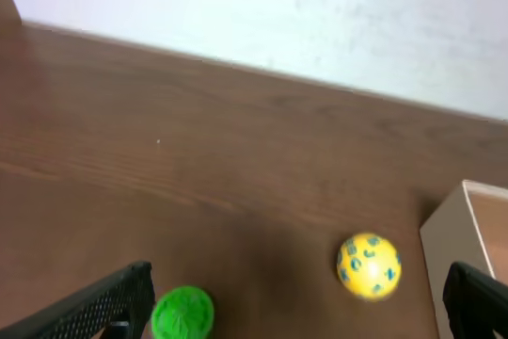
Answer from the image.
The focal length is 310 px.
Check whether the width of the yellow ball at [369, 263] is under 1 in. no
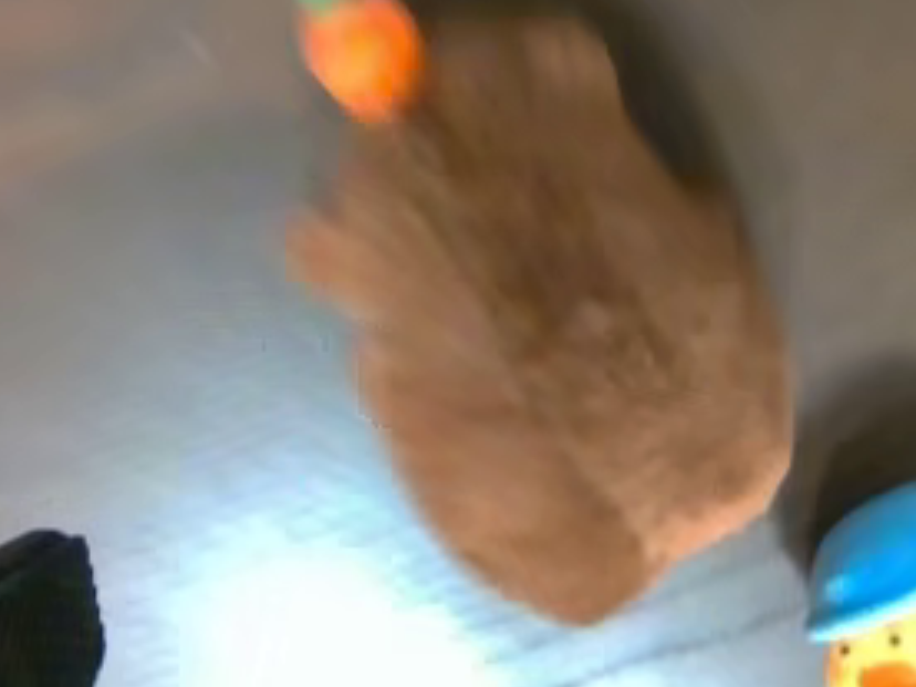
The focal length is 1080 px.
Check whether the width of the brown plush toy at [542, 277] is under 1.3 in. no
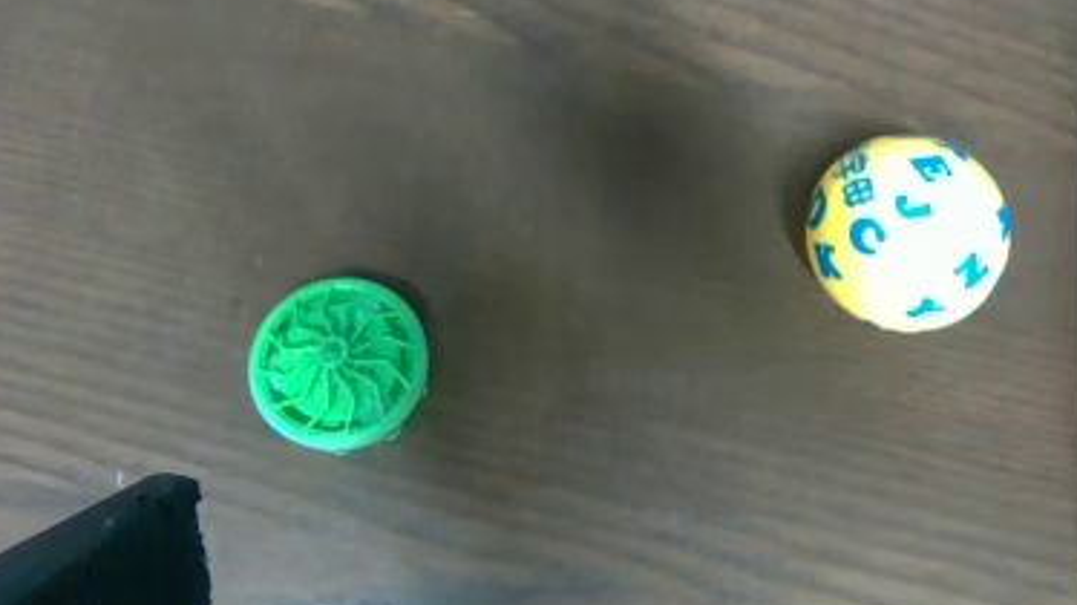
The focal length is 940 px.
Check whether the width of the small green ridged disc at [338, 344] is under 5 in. yes
